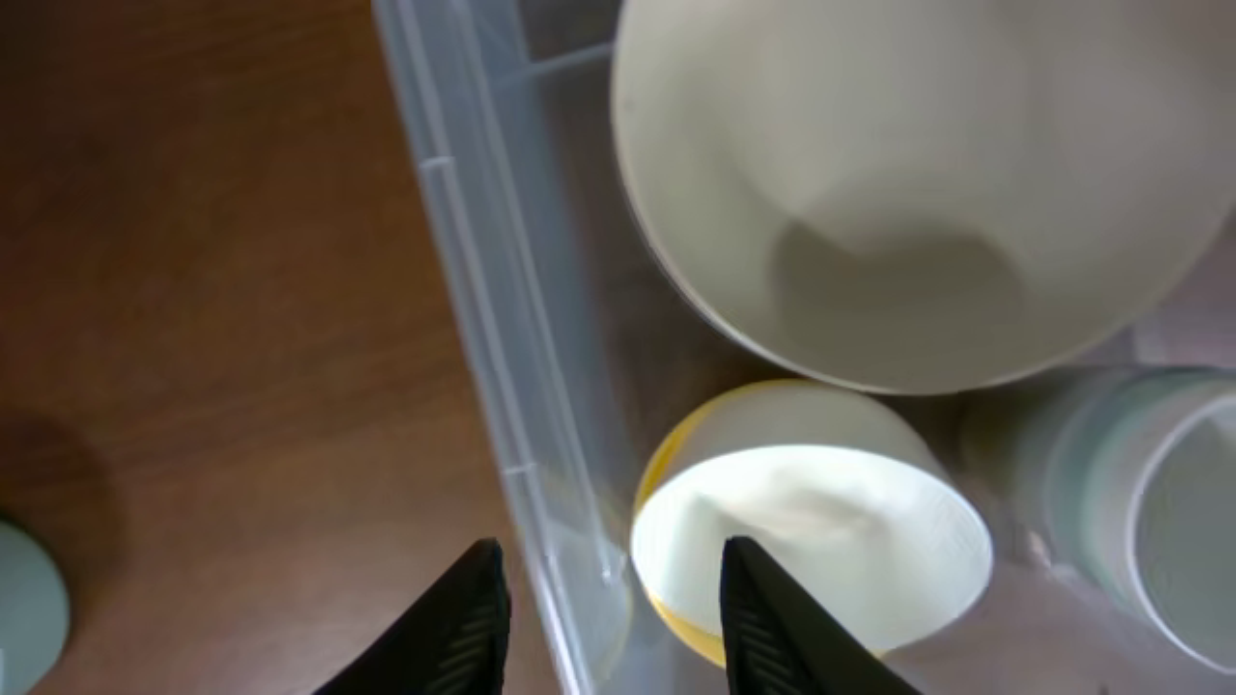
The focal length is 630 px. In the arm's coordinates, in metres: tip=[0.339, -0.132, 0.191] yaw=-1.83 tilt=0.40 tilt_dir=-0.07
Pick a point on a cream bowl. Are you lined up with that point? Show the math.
Cream bowl: at (812, 551)
Going straight down, the gripper lands at: (653, 392)
Gap right in the picture: about 0.066 m
Gap up in the picture: about -0.058 m
Picture right, in the arm's axes = (cos(yaw), sin(yaw)) = (cos(-1.83), sin(-1.83)) = (-0.256, -0.967)
Picture up, in the arm's axes = (-sin(yaw), cos(yaw)) = (0.967, -0.256)
Move = gap right * picture right + gap up * picture up = 0.066 * (-0.256, -0.967) + (-0.058) * (0.967, -0.256) = (-0.073, -0.049) m
Goal = tip + move = (0.339, -0.132) + (-0.073, -0.049) = (0.266, -0.181) m
Length of the move = sqrt((-0.073)^2 + (-0.049)^2) = 0.088 m
Lined up (within 0.02 m)? 0.088 >= 0.02, so no
